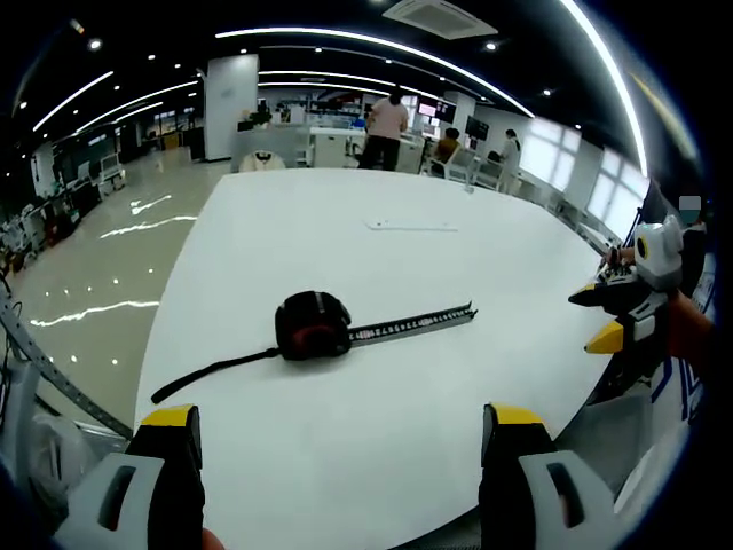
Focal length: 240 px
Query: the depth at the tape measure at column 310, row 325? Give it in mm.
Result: 256 mm.
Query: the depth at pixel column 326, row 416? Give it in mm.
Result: 244 mm.
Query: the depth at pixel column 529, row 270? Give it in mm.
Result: 556 mm.
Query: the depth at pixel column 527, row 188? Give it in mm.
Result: 3944 mm.
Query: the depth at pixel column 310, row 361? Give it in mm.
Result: 296 mm.
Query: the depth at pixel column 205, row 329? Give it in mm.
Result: 304 mm.
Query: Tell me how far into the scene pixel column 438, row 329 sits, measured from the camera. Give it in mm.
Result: 359 mm.
